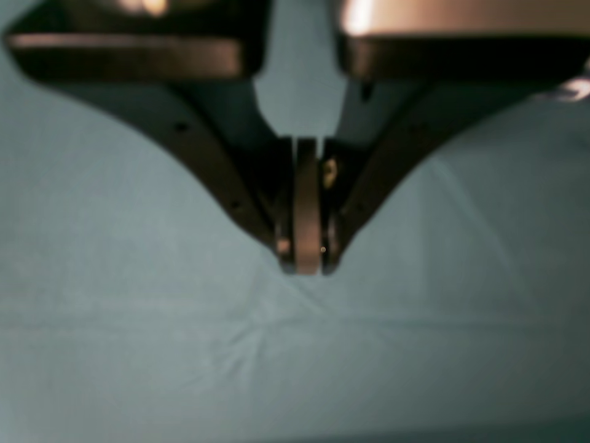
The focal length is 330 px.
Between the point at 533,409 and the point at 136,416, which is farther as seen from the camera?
the point at 533,409

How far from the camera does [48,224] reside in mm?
224

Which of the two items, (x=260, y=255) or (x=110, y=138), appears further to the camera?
(x=260, y=255)

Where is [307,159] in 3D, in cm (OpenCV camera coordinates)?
(0.4, -1.8, 9.6)

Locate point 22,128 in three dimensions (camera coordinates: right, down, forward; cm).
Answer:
(-16.0, -5.4, 19.9)

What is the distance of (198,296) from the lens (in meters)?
0.267

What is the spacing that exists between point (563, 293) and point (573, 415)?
0.849 feet

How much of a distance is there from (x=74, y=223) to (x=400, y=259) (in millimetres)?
253

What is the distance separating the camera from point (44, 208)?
0.219 m

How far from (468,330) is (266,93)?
309 mm

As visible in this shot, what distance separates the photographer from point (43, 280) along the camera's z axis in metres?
0.238

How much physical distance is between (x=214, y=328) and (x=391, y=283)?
162mm

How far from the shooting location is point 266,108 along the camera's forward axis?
219 millimetres

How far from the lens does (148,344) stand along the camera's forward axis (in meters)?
0.276

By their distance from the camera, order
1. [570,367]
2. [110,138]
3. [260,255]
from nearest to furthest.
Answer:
[110,138] < [260,255] < [570,367]

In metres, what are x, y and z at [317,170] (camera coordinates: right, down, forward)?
(0.007, -0.015, 0.095)

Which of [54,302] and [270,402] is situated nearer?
[54,302]

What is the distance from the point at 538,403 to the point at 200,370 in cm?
43.9

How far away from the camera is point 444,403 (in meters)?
0.390

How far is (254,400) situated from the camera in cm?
32.6

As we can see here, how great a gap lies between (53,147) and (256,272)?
157 millimetres

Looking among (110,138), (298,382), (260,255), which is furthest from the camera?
(298,382)

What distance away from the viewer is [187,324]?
0.276 m
